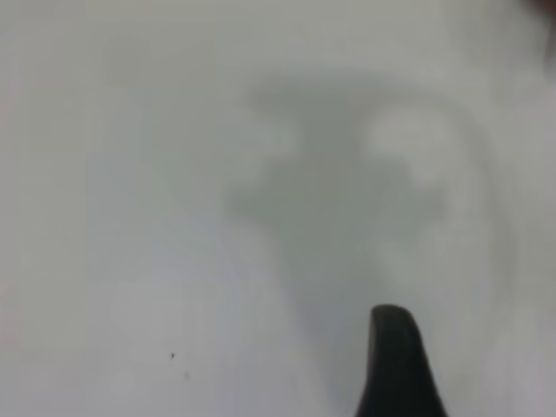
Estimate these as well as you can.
> Please tell me the depth of point (158, 155) as seen from the camera. Report lengths in cm.
51.2 centimeters
> If I'm looking through this camera, how far away is point (32, 229), in cm?
53.9 centimeters
> How much is the distance from point (209, 280) to point (32, 229), in cm?
15.8 centimeters
> Give me the range from the camera to point (209, 280). Report lengths in cm.
52.4 centimeters
> depth of point (304, 220)
Report lengths in cm.
50.4 centimeters
> At what distance from the camera does point (8, 199) appear, in cm?
53.7 centimeters
> what depth is point (15, 89) at
Report lengths in cm.
52.0 centimeters
> Does point (253, 335) lie beyond 20 centimeters of the camera? (Y/N)
Y
